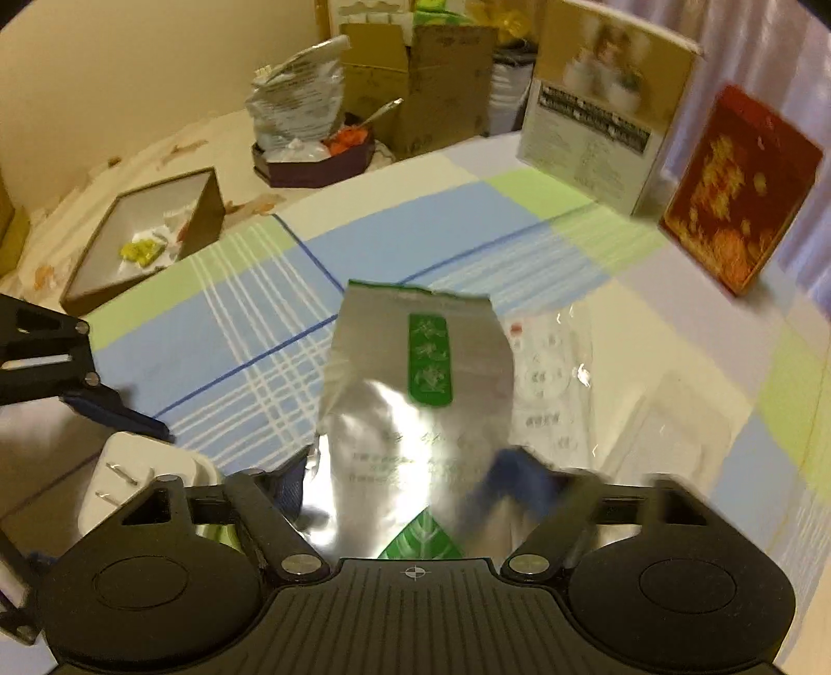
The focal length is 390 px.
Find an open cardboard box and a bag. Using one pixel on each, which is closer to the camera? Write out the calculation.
Open cardboard box: pixel (141, 244), depth ≈ 61.9 cm
Bag: pixel (416, 395), depth ≈ 11.8 cm
Depths: 11.8 < 61.9
Closer: bag
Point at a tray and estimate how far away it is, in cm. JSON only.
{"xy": [670, 421], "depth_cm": 17.6}
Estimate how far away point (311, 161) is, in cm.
73.9
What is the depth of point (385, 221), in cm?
25.8
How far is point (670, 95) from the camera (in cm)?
19.8
